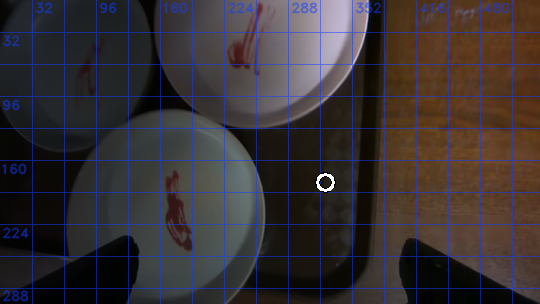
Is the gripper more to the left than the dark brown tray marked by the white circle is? Yes.
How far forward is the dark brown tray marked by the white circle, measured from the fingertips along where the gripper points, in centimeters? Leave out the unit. 13.5
